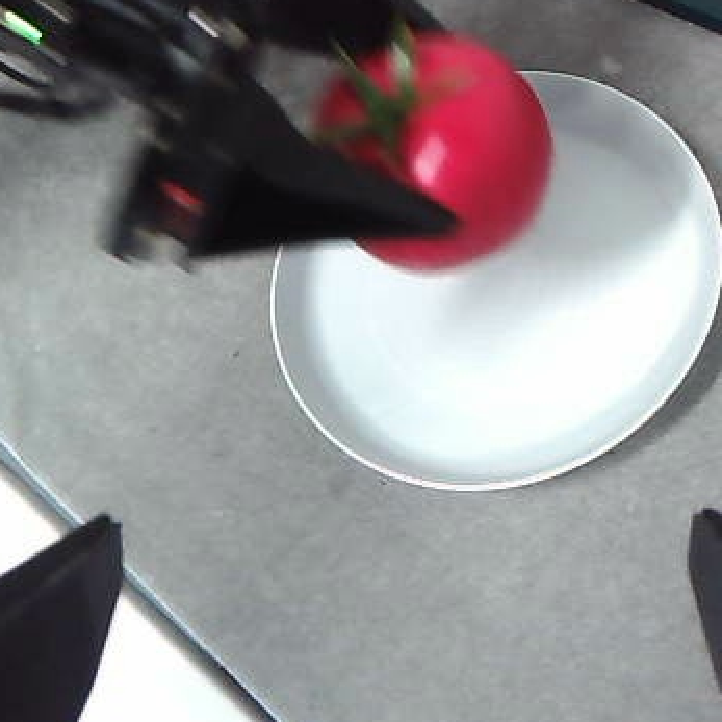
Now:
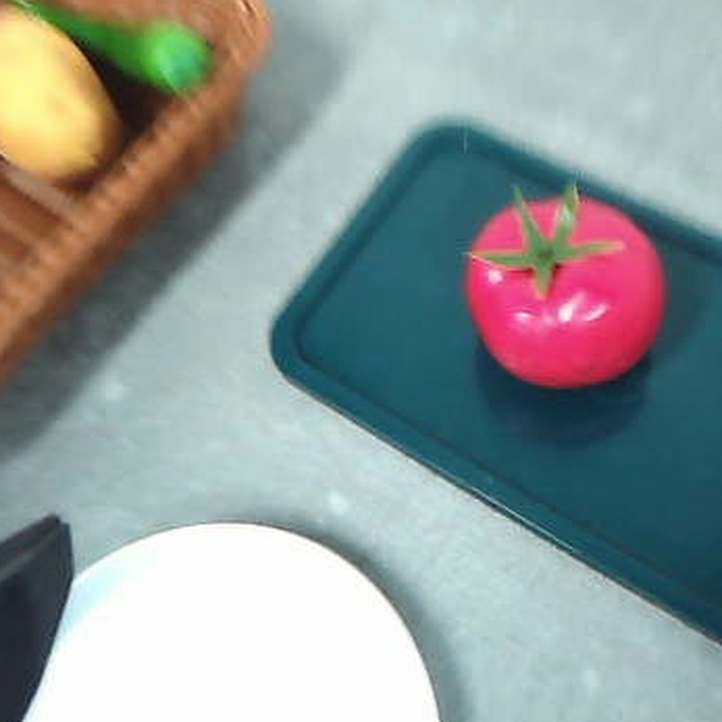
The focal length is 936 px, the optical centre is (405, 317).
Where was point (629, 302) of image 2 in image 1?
out of view
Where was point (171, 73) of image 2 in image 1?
out of view
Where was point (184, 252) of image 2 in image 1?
out of view
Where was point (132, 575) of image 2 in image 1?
hidden
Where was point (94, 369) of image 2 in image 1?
out of view
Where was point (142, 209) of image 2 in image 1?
out of view
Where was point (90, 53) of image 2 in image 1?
out of view
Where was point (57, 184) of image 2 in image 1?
out of view
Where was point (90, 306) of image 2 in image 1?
out of view
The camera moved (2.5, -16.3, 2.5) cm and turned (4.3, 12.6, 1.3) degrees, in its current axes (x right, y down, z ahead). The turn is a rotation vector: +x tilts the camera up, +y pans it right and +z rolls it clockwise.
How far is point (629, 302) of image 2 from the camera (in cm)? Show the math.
Match in image 1: out of view, so can't triangulate
Estimated depth ≈ 35.9 cm
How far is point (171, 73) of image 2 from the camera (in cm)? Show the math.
Match in image 1: out of view, so can't triangulate
Estimated depth ≈ 43.4 cm
